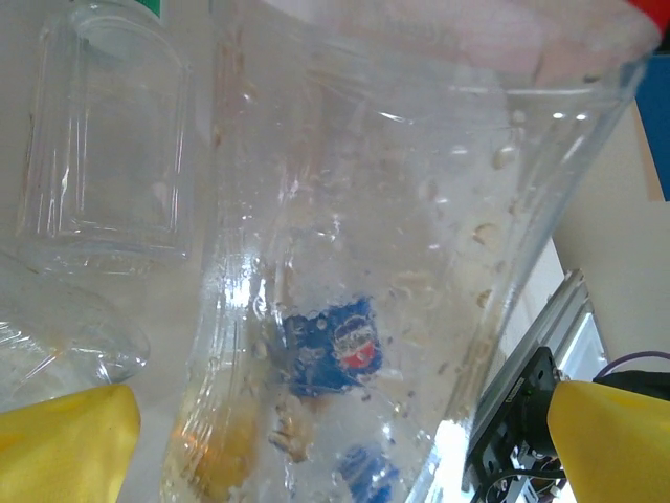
the surface at (x=17, y=248) depth estimate (inches): 7
3D distance between the surface at (x=587, y=358) and the surface at (x=43, y=154) (inches): 26
measured distance the surface at (x=654, y=396) to the surface at (x=17, y=248) (inches): 17
the surface at (x=612, y=184) to the surface at (x=527, y=336) dist (inches): 11
the surface at (x=587, y=358) camera distance (inches): 23
sensor-to-surface at (x=654, y=396) distance (inches): 13
